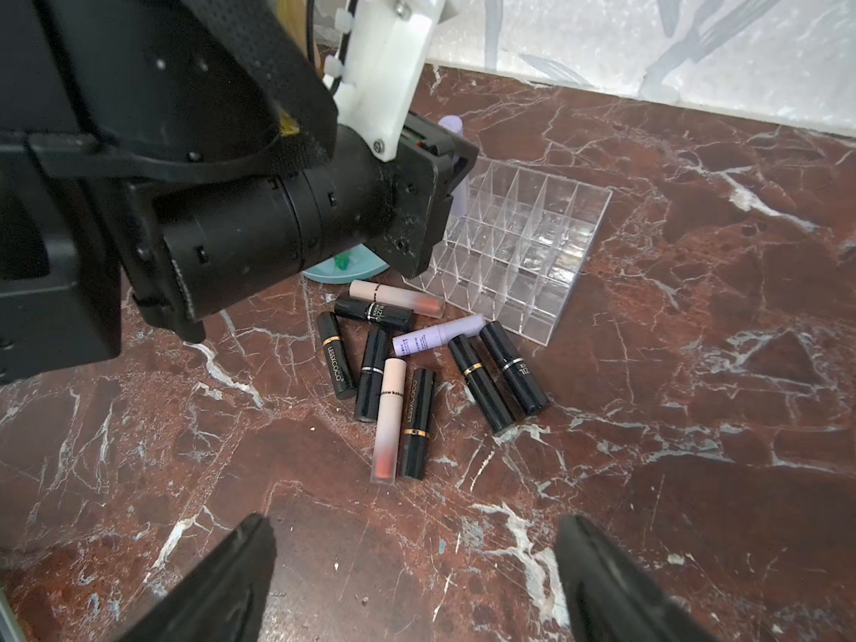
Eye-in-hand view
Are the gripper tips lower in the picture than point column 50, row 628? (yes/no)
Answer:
No.
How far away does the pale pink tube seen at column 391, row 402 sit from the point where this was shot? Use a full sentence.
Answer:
Seen from the camera, the pale pink tube seen at column 391, row 402 lies at a depth of 292 mm.
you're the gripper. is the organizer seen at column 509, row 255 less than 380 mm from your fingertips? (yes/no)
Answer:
yes
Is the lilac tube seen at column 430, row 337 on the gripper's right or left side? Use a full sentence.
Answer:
The lateral correction needed for the lilac tube seen at column 430, row 337 is to the right.
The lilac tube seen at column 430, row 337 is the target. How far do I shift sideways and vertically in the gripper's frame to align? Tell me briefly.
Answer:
The gripper should go 13 mm right and 62 mm down.
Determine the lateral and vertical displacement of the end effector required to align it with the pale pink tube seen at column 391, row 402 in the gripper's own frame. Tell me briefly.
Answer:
You'd move 20 mm left and 96 mm down.
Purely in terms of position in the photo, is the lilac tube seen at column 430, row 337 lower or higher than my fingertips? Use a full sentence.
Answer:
In the photo, the lilac tube seen at column 430, row 337 appears higher than the fingertips.
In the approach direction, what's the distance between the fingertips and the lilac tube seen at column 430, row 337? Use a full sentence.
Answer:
Measured along the approach axis, the fingertips are short of the lilac tube seen at column 430, row 337 by 212 mm.
